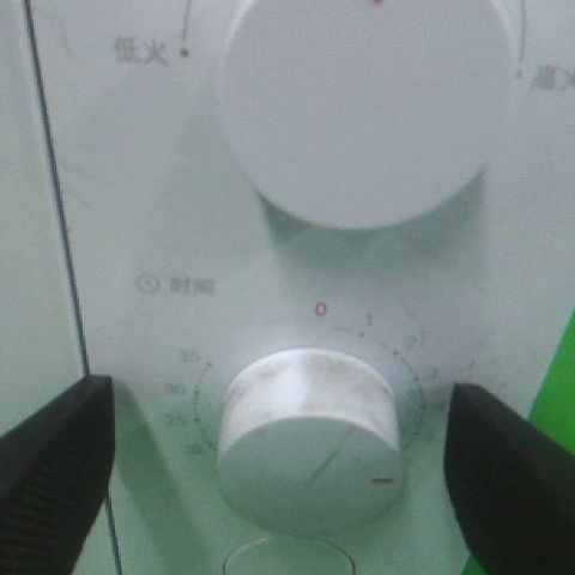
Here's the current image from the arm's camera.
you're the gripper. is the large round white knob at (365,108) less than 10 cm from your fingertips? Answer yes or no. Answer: yes
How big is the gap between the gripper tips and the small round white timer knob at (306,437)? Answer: 1.1 cm
